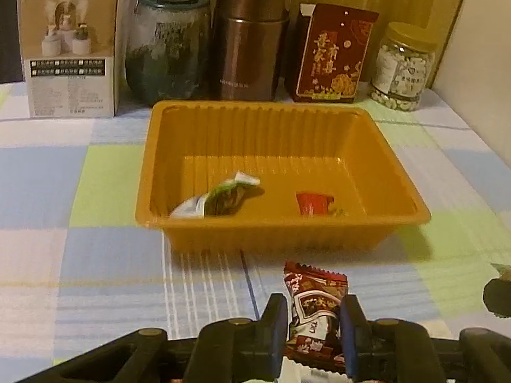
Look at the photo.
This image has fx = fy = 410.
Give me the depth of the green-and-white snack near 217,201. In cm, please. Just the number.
39.5
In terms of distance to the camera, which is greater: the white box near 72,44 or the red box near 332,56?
red box
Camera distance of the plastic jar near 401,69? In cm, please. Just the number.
65.8
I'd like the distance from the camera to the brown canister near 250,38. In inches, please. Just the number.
21.3
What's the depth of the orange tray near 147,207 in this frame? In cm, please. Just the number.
32.3
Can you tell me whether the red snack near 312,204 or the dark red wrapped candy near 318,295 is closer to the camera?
dark red wrapped candy
